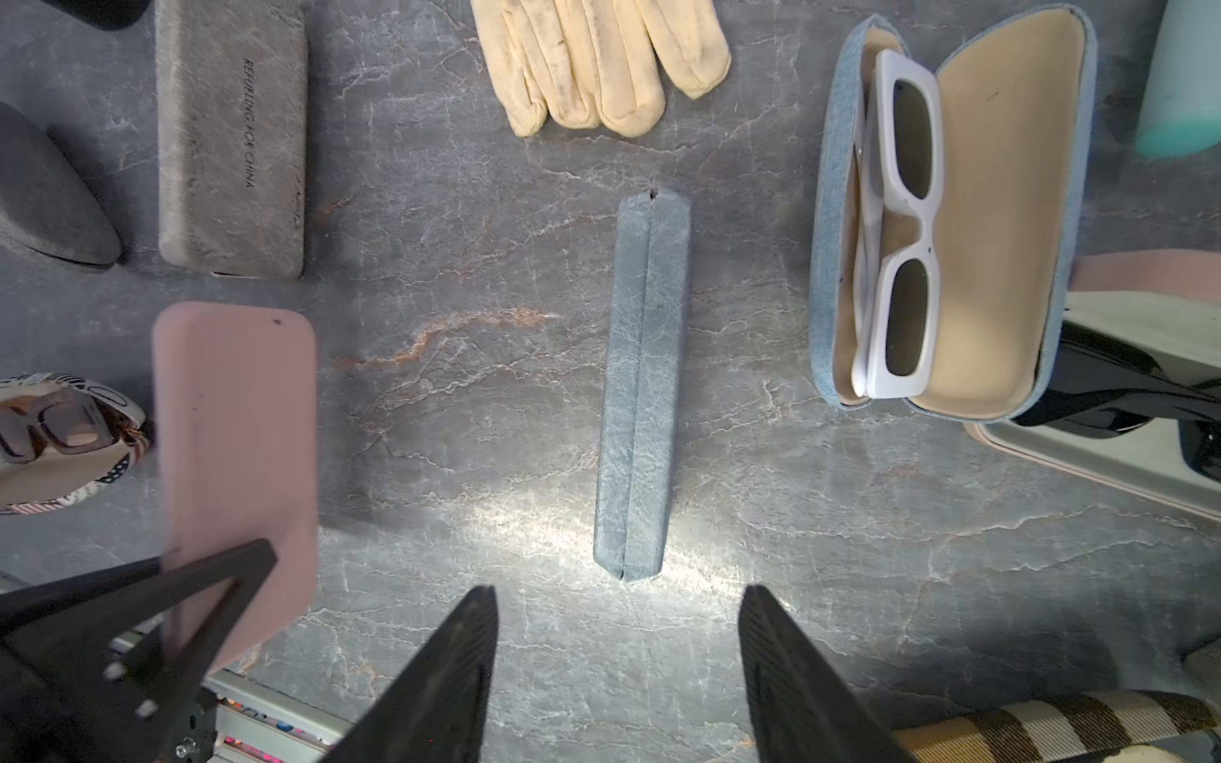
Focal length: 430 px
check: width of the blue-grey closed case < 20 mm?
No
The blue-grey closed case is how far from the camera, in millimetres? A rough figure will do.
About 189 mm from the camera.
